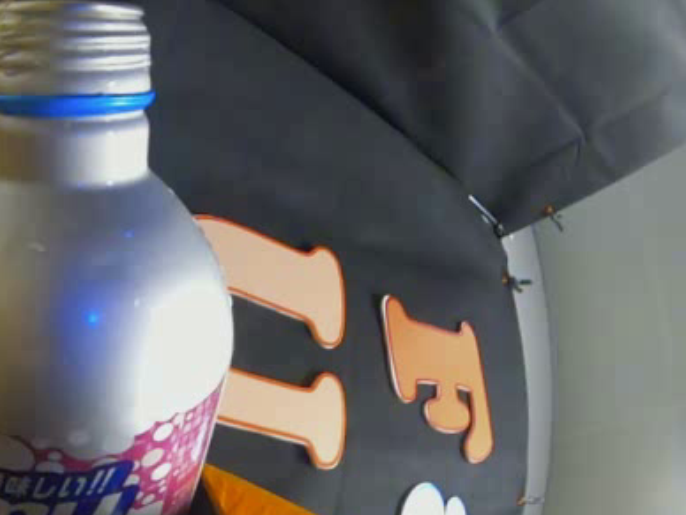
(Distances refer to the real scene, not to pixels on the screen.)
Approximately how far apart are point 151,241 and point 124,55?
0.110ft

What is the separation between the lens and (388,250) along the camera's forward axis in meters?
0.954

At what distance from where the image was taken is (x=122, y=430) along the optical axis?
3.23 inches

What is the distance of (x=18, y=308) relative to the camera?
0.072 metres

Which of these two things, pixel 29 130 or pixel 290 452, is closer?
pixel 29 130

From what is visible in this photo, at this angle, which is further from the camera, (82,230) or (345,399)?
(345,399)

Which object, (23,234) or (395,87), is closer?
(23,234)

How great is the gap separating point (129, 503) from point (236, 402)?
1.689 feet

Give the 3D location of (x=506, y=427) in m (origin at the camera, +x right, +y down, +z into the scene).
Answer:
(0.369, 0.369, 1.094)

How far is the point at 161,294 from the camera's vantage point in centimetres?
8.5

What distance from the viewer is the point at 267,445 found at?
0.599m

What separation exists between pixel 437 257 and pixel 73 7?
40.93 inches

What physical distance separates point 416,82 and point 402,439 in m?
0.680

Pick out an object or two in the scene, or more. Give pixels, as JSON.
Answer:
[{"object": "silver water bottle", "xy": [68, 315]}]

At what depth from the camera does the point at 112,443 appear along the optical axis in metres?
0.082

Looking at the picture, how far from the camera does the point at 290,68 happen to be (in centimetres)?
87.6

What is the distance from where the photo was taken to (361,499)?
0.690 metres

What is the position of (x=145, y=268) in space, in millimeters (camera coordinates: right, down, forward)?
(-30, 2, 83)
